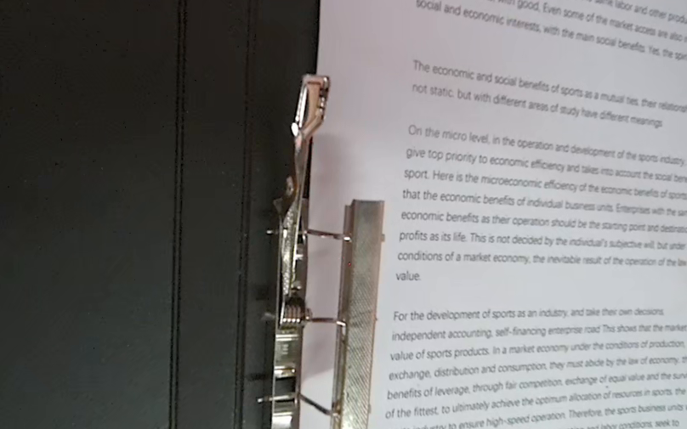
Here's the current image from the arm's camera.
**Question:** The point at (394, 65) further away than the point at (24, 386)? Reply YES or NO.
**Answer:** YES.

**Question:** I'd like the distance from the camera to the point at (317, 285).
**Answer:** Approximately 0.181 meters.

**Question:** Estimate how far from the lens the point at (395, 59) is.
**Answer:** Approximately 0.187 meters.

**Question:** At what distance from the camera does the point at (457, 284) appear?
**Answer:** Approximately 0.202 meters.

**Question:** Checking: how far is the point at (453, 232) from my camera right now?
**Answer:** Approximately 0.199 meters.

**Question:** Give me the depth of the point at (458, 18).
**Answer:** Approximately 0.194 meters.

**Question:** Based on this photo, what's the distance between the point at (394, 65) and the point at (453, 232)?
**Answer:** Approximately 0.056 meters.

